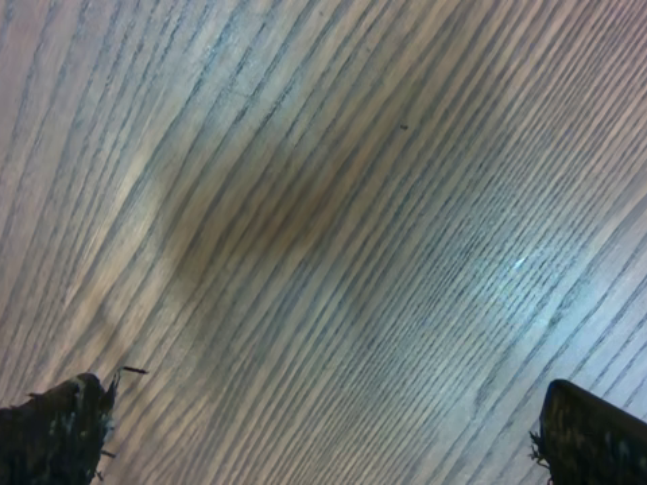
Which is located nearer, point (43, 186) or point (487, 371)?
point (43, 186)

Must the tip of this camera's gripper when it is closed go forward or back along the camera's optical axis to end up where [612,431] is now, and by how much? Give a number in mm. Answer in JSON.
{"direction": "back", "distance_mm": 25}

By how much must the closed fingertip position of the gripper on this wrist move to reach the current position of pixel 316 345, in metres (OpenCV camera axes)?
(-0.005, 0.007, 0.083)

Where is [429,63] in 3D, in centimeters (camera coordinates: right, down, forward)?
(3.6, -6.1, 14.9)

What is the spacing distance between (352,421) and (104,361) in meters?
0.106

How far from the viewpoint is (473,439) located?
19.3 centimetres

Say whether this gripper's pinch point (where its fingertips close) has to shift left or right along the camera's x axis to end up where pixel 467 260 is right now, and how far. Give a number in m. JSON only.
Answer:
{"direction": "right", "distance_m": 0.054}

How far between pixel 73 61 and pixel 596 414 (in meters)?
0.177

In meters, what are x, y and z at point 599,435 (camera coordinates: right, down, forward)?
(0.047, 0.033, 0.074)

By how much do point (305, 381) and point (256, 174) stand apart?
0.088m

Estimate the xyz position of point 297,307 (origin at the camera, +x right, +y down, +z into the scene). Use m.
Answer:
(-0.010, 0.026, 0.174)

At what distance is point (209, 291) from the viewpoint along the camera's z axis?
6.75 inches

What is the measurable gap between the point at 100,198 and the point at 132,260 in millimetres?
26

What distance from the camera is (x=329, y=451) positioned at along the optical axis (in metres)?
0.193

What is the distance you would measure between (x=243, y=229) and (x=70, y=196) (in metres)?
0.064

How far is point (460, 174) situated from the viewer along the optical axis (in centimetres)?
15.9

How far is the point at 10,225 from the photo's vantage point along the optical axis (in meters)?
0.164

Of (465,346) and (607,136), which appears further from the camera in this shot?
(465,346)

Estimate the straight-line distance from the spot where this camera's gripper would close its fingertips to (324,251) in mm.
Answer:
79

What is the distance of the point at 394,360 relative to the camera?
7.11 inches

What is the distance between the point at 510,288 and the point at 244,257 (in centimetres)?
10.5

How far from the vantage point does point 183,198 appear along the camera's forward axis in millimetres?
161

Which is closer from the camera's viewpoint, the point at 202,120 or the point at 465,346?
the point at 202,120

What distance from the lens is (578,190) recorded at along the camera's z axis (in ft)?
0.530

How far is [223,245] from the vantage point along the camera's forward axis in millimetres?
166
